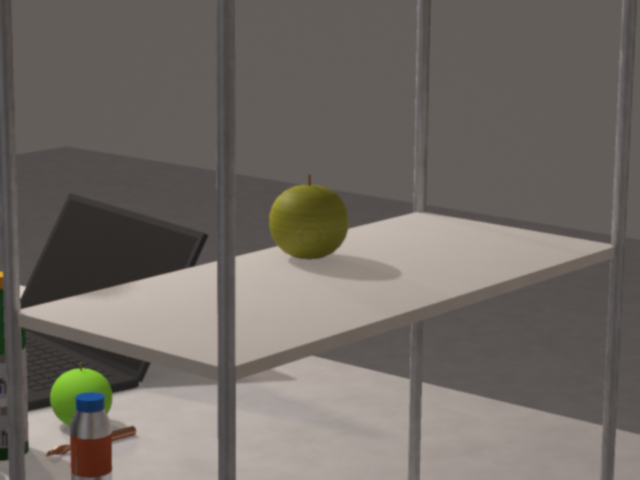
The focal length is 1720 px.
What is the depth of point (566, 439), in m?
1.98
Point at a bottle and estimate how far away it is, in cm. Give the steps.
Location: (90, 439)
Endpoints: (70, 436), (111, 436)
Size in pixels = 111 - 70 = 41 px
Real size: about 4.2 cm
Distance from the camera = focal length * real size / size in pixels = 1720 * 4.2 / 41 = 176.2 cm
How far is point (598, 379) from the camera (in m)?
4.57
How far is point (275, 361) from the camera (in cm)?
119.7
